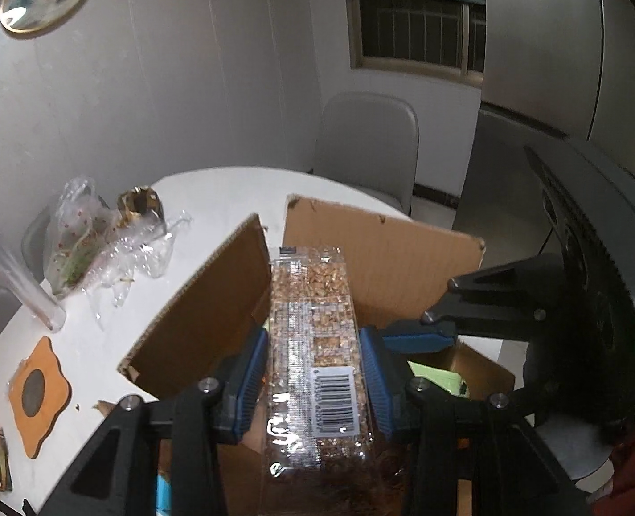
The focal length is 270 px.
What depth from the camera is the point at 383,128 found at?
0.91 meters

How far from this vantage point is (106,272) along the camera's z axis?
394 millimetres

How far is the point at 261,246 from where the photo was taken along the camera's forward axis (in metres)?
0.20

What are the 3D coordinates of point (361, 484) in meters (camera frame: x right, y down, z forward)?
(0.016, 0.078, 0.070)

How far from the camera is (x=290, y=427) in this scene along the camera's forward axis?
0.288ft

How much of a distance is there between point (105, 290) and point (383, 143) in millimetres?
971

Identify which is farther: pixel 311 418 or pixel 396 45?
pixel 396 45

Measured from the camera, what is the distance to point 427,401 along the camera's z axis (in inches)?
2.66

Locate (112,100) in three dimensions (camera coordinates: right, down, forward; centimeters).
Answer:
(-78.9, -61.8, 70.0)

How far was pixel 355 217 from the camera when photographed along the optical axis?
0.19 meters

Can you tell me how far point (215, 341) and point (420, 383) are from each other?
0.14 m

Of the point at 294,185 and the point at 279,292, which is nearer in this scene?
the point at 279,292

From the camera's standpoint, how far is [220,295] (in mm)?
167

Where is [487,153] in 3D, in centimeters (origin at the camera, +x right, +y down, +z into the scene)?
(61.0, -37.3, 78.8)

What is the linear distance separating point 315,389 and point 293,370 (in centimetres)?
1.2

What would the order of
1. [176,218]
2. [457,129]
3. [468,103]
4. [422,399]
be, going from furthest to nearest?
[457,129], [468,103], [176,218], [422,399]

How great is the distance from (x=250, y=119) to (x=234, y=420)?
157.1 cm

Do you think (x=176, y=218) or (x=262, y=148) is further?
(x=262, y=148)

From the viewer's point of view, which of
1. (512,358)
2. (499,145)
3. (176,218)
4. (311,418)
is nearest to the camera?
(311,418)

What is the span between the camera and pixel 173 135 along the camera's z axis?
3.346 feet

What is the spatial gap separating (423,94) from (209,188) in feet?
5.02

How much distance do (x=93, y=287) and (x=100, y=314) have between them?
8.7 cm

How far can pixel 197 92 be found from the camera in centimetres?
101.5
